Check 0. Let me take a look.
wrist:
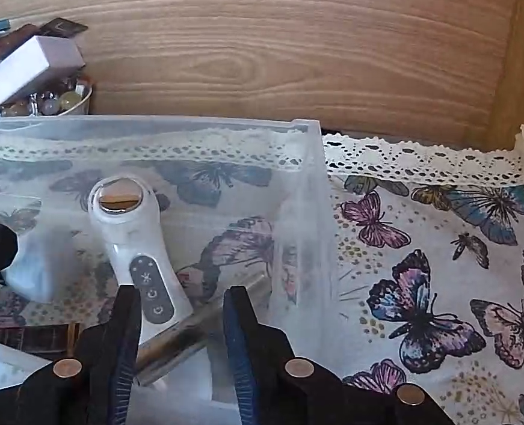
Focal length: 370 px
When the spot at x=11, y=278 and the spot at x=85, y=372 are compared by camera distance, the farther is the spot at x=11, y=278.
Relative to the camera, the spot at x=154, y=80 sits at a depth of 34 centimetres.
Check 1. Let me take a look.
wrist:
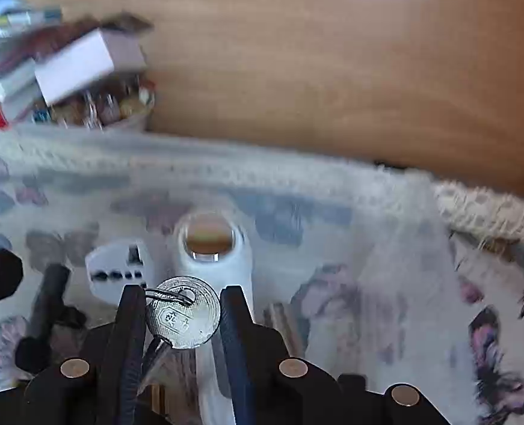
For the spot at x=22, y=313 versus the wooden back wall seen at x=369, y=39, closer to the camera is the spot at x=22, y=313.
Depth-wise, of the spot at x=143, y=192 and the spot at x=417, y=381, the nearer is the spot at x=417, y=381.
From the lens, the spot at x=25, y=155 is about 25 centimetres away.
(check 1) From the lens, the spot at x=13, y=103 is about 24 centimetres away.
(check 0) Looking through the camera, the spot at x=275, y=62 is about 33 centimetres away.
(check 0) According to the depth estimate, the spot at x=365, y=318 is 20 centimetres from the camera.
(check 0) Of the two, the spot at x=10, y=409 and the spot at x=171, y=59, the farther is the spot at x=171, y=59.
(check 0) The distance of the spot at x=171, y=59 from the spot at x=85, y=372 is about 32 centimetres.
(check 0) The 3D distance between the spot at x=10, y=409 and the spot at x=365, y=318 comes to 18 centimetres.
